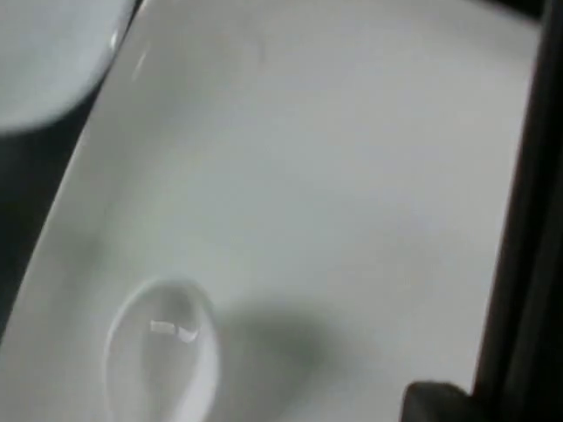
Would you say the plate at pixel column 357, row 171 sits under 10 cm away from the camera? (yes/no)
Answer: No.
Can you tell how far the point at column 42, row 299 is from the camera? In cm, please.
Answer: Looks like 28.4 cm.
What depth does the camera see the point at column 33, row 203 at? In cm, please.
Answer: Roughly 28.3 cm.
